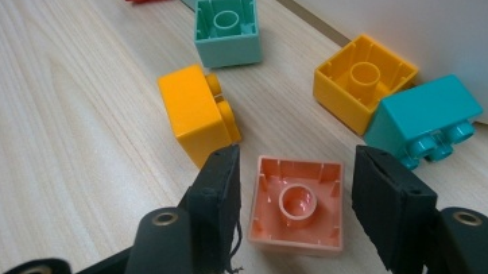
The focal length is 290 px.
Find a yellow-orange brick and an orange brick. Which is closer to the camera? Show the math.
Yellow-orange brick: at (364, 81), depth ≈ 13.4 cm
Orange brick: at (196, 115), depth ≈ 11.1 cm
Comparison: 11.1 < 13.4
Answer: orange brick
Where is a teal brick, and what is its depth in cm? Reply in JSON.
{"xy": [423, 118], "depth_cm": 10.4}
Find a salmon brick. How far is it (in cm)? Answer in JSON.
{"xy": [297, 209], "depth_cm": 9.8}
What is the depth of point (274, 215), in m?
0.099
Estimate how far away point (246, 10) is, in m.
0.158
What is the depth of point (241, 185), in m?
0.115
